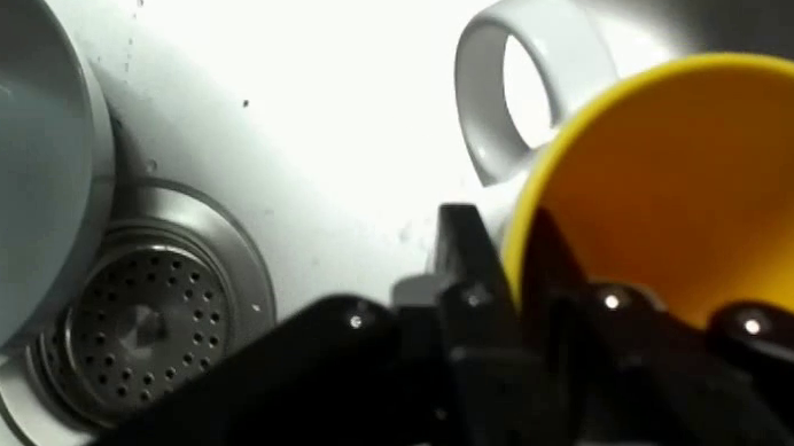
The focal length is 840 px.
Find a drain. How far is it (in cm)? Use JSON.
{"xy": [174, 304], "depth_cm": 34.3}
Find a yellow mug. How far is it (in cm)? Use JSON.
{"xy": [730, 186], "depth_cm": 18.3}
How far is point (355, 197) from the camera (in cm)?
34.0
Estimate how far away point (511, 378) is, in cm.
9.9
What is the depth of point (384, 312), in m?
0.12
